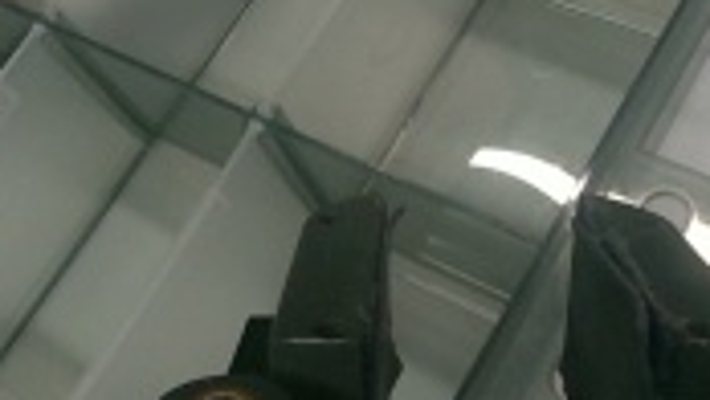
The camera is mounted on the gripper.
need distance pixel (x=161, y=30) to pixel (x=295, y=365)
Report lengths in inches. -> About 4.8 inches.
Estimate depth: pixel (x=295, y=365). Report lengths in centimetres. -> About 7.2 centimetres.
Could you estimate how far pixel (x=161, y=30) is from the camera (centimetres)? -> About 18.0 centimetres.
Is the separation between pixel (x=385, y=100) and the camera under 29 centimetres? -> Yes.
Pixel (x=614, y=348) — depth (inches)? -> About 3.1 inches.
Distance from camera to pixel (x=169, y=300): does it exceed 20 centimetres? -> No.
